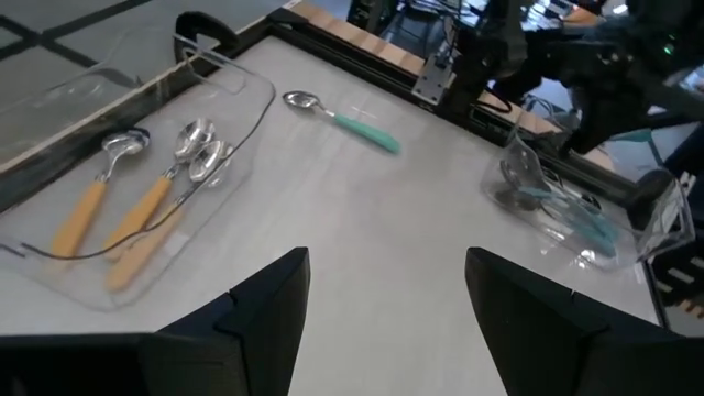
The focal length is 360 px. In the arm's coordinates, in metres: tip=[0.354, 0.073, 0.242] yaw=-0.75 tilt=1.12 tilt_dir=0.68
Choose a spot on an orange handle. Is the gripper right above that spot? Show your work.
Orange handle: at (128, 267)
Spot straight below the gripper: below the image
Offset right in the image ≈ -0.159 m
Offset up in the image ≈ 0.116 m
Image right, in the arm's axes = (cos(yaw), sin(yaw)) = (cos(-0.75), sin(-0.75)) = (0.732, -0.682)
Image up, in the arm's axes = (-sin(yaw), cos(yaw)) = (0.682, 0.732)
Move = offset right × image right + offset up × image up = -0.159 × (0.732, -0.682) + 0.116 × (0.682, 0.732) = (-0.037, 0.193) m
Goal = tip + move = (0.354, 0.073) + (-0.037, 0.193) = (0.317, 0.266) m
Length of the move = √((-0.037)² + 0.193²) = 0.197 m
Lined up (within 0.02 m)? 0.197 ≥ 0.02, so no
